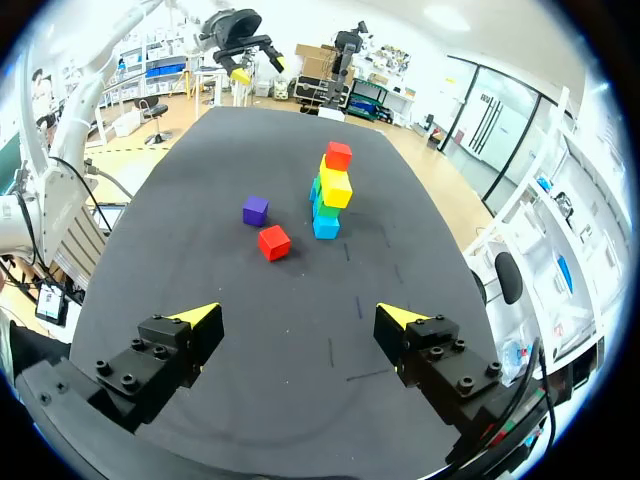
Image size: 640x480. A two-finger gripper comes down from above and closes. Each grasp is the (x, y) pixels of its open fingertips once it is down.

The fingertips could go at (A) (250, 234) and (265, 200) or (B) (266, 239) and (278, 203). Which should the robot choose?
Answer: A

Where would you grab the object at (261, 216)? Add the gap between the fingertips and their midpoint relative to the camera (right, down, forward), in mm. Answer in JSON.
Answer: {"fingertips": [[240, 211], [272, 220]], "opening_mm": 53, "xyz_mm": [-77, -26, 313]}

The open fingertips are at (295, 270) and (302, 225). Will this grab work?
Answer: No

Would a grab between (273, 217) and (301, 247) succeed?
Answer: No

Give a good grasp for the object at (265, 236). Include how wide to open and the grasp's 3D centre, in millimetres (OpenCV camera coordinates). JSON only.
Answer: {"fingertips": [[255, 234], [293, 260]], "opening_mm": 66, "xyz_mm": [-45, 19, 283]}

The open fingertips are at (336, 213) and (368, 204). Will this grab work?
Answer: No

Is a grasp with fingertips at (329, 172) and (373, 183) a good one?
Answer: No

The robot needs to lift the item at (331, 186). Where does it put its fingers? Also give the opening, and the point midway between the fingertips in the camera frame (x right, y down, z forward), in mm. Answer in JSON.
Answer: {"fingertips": [[318, 168], [353, 175]], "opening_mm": 51, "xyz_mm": [41, -87, 289]}

